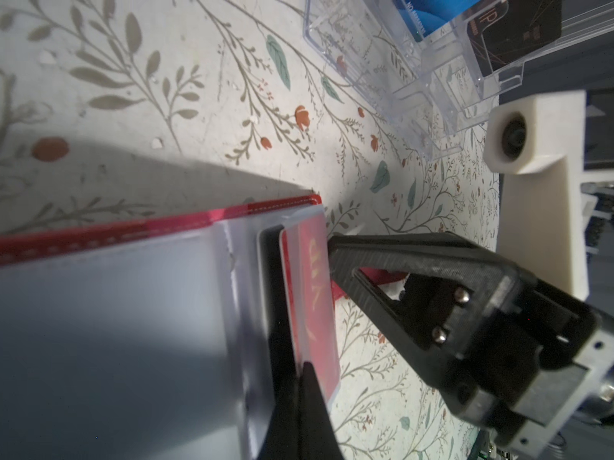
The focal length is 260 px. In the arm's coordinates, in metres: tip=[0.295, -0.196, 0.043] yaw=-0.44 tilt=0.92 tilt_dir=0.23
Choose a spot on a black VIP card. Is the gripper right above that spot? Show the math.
Black VIP card: pixel (519, 26)
Going straight down, the gripper lands at: (250, 352)
Offset right in the picture ≈ 0.179 m
Offset up in the picture ≈ 0.198 m
Picture right, in the arm's axes = (cos(yaw), sin(yaw)) = (cos(-0.44), sin(-0.44)) = (0.905, -0.426)
Picture up, in the arm's axes = (-sin(yaw), cos(yaw)) = (0.426, 0.905)
Move = offset right * picture right + offset up * picture up = 0.179 * (0.905, -0.426) + 0.198 * (0.426, 0.905) = (0.246, 0.103) m
Target = tip + move = (0.295, -0.196) + (0.246, 0.103) = (0.541, -0.093) m
Distance to move = sqrt(0.246^2 + 0.103^2) = 0.267 m
Lined up (within 0.02 m)? 0.267 >= 0.02, so no
